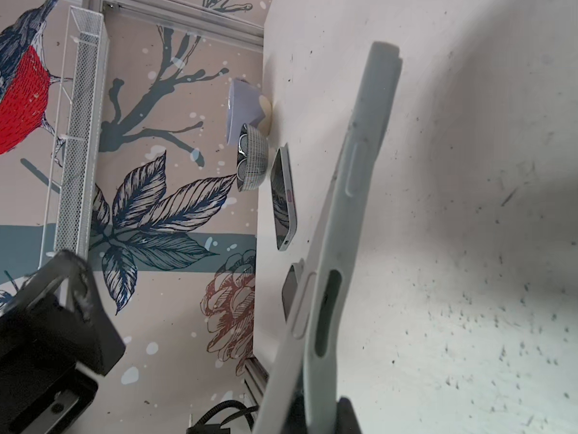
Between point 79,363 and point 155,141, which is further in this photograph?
point 155,141

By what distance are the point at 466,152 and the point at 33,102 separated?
2.690ft

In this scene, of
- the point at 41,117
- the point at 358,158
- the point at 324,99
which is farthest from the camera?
the point at 41,117

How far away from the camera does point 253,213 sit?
0.800 m

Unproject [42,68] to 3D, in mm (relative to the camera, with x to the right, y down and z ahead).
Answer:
(-489, -278, 715)

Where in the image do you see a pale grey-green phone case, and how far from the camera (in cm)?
(361, 144), 10.0 cm

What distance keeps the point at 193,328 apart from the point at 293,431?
714mm

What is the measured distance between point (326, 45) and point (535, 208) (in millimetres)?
330

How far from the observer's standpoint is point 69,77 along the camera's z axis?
72.6 cm

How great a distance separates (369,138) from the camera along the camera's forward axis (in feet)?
0.332

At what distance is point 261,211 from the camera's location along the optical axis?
2.259 ft

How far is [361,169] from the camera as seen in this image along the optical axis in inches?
3.84

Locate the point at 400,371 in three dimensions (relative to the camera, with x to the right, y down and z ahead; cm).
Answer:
(7.8, 10.1, 21.6)

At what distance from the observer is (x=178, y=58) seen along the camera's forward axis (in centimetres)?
79.2

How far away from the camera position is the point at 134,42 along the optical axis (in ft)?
2.525

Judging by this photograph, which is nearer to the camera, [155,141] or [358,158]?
[358,158]

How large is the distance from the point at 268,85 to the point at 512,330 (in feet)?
2.129

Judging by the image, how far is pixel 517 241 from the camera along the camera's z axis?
0.460 ft
